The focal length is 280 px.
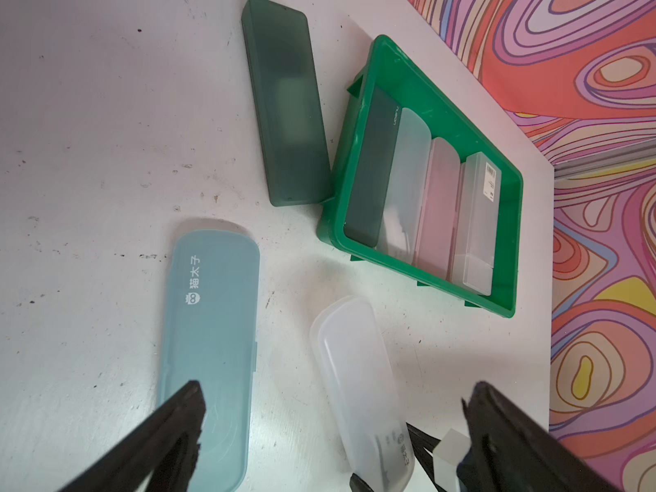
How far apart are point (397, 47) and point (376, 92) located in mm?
50

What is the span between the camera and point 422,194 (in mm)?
400

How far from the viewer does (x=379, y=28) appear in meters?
0.40

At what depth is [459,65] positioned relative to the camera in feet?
1.69

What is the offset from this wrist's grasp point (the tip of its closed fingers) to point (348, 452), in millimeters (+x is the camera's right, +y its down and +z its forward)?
(19, 146, 186)

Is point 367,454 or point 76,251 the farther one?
point 367,454

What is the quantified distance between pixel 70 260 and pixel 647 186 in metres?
1.05

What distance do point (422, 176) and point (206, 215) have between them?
29.7 centimetres

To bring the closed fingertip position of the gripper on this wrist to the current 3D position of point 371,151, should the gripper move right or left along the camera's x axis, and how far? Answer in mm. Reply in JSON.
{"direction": "right", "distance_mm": 52}

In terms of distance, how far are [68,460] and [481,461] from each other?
27.2cm

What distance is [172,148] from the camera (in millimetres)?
250

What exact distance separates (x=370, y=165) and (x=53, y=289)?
0.31 meters

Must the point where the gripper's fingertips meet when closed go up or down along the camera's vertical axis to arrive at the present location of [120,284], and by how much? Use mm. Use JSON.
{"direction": "up", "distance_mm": 20}

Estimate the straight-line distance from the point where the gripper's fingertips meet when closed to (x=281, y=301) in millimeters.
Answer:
205

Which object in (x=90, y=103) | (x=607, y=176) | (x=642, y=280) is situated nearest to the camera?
(x=90, y=103)

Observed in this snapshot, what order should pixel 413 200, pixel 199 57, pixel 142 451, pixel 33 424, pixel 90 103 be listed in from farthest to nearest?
pixel 413 200 → pixel 199 57 → pixel 90 103 → pixel 33 424 → pixel 142 451

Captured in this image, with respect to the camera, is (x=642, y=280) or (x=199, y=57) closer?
(x=199, y=57)

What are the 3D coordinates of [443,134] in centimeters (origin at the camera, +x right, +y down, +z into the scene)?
(18.4, -16.6, 42.9)

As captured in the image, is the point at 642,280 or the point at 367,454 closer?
the point at 367,454

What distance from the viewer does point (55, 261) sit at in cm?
20.5

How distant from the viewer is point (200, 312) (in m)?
0.24

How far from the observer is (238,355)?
0.827 feet

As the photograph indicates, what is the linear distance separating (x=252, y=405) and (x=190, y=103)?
27.7 cm

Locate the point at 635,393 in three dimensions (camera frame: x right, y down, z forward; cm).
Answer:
(64.5, 29.0, 56.2)

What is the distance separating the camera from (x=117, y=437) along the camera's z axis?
218 millimetres

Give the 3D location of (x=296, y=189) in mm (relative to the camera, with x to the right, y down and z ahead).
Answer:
(-32, -55, 286)

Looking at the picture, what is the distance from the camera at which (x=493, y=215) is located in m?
0.45
